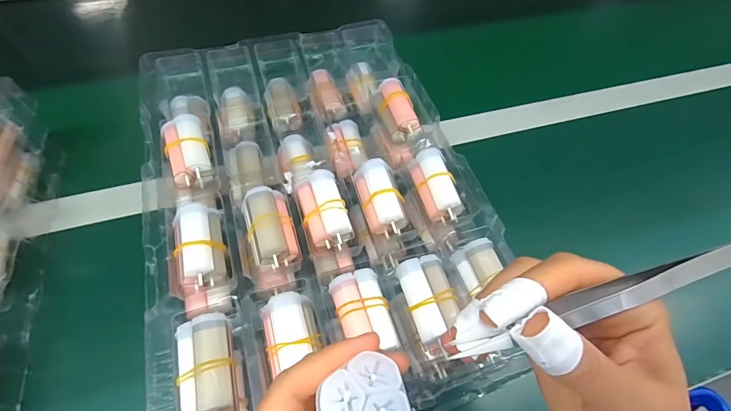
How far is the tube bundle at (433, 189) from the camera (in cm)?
33.6
